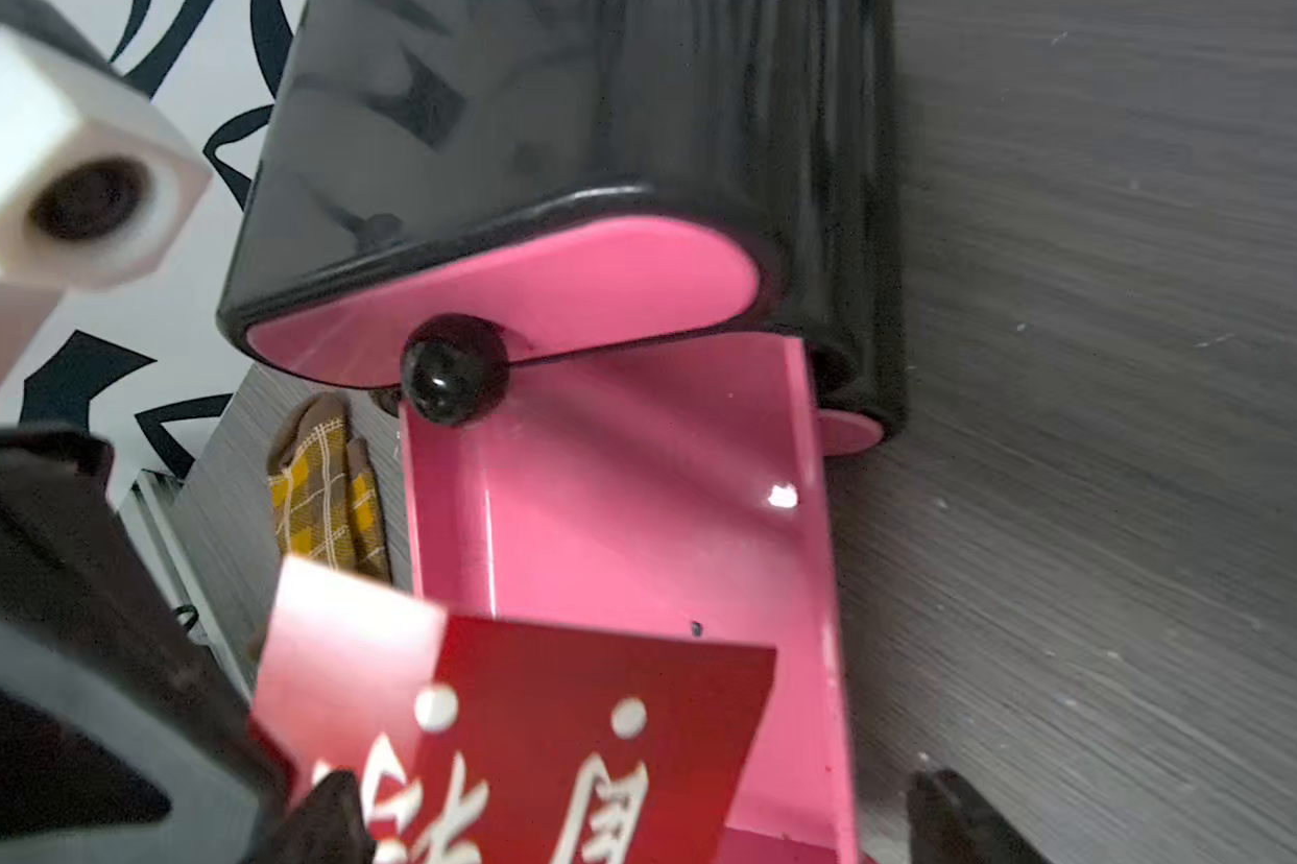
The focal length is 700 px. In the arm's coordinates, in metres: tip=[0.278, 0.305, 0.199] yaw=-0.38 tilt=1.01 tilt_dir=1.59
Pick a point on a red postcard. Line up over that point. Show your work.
Red postcard: at (557, 801)
Where the gripper would land: (948, 771)
Offset right in the image ≈ -0.034 m
Offset up in the image ≈ -0.003 m
Image right, in the arm's axes = (cos(yaw), sin(yaw)) = (cos(-0.38), sin(-0.38)) = (0.929, -0.371)
Image up, in the arm's axes = (-sin(yaw), cos(yaw)) = (0.371, 0.929)
Move = offset right × image right + offset up × image up = -0.034 × (0.929, -0.371) + (-0.003) × (0.371, 0.929) = (-0.033, 0.010) m
Target = tip + move = (0.278, 0.305) + (-0.033, 0.010) = (0.245, 0.315) m
Length of the move = √((-0.033)² + 0.010²) = 0.034 m
Lined up before the move (within 0.02 m)? 0.034 ≥ 0.02, so no
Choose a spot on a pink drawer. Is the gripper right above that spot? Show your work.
Pink drawer: at (644, 507)
Where the gripper would land: (948, 771)
Offset right in the image ≈ -0.083 m
Offset up in the image ≈ 0.082 m
Image right, in the arm's axes = (cos(yaw), sin(yaw)) = (cos(-0.38), sin(-0.38)) = (0.929, -0.371)
Image up, in the arm's axes = (-sin(yaw), cos(yaw)) = (0.371, 0.929)
Move = offset right × image right + offset up × image up = -0.083 × (0.929, -0.371) + 0.082 × (0.371, 0.929) = (-0.047, 0.107) m
Target = tip + move = (0.278, 0.305) + (-0.047, 0.107) = (0.231, 0.412) m
Length of the move = √((-0.047)² + 0.107²) = 0.117 m
Lined up (within 0.02 m)? 0.117 ≥ 0.02, so no
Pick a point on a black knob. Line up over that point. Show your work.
Black knob: at (449, 366)
Where the gripper would land: (948, 771)
Offset right in the image ≈ -0.075 m
Offset up in the image ≈ 0.088 m
Image right, in the arm's axes = (cos(yaw), sin(yaw)) = (cos(-0.38), sin(-0.38)) = (0.929, -0.371)
Image up, in the arm's axes = (-sin(yaw), cos(yaw)) = (0.371, 0.929)
Move = offset right × image right + offset up × image up = -0.075 × (0.929, -0.371) + 0.088 × (0.371, 0.929) = (-0.037, 0.110) m
Target = tip + move = (0.278, 0.305) + (-0.037, 0.110) = (0.241, 0.415) m
Length of the move = √((-0.037)² + 0.110²) = 0.116 m
Lined up before the move (within 0.02 m)? 0.116 ≥ 0.02, so no
